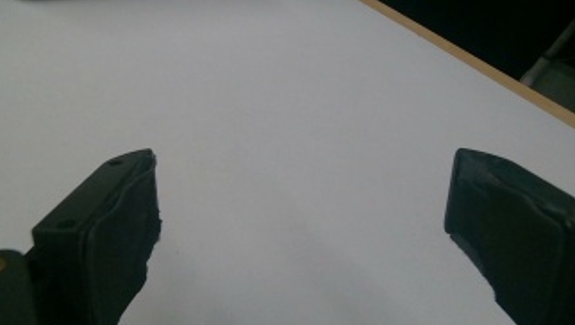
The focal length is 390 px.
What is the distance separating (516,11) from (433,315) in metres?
1.774

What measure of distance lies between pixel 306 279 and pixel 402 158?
122 mm

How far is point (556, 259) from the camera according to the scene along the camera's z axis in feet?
0.227

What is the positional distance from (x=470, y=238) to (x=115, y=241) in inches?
3.05

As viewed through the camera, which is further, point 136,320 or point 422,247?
point 422,247

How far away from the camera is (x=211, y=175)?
0.202m

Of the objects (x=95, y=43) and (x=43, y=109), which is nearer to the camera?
(x=43, y=109)

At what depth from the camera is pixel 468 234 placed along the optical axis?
9.3cm

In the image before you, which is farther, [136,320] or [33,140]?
[33,140]

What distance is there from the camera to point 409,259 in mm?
200

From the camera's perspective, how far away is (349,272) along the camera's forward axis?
18.4 centimetres

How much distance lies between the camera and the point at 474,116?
33.0cm

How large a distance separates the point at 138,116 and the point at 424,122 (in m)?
0.207

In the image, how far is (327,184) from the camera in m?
0.222

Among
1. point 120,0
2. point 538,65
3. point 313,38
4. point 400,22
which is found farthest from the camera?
point 538,65

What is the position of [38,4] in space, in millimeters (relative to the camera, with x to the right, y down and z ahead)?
(-184, -117, 271)

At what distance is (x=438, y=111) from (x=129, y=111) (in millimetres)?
237

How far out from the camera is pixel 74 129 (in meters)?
0.198

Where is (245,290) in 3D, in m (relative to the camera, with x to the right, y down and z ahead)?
(-0.018, 0.053, 0.163)

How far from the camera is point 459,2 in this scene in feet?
5.375

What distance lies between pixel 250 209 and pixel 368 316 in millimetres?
72

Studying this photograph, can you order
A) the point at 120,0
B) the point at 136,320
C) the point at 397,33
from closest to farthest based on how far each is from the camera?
the point at 136,320
the point at 120,0
the point at 397,33

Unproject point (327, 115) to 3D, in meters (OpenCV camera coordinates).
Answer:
(0.028, -0.033, 0.272)
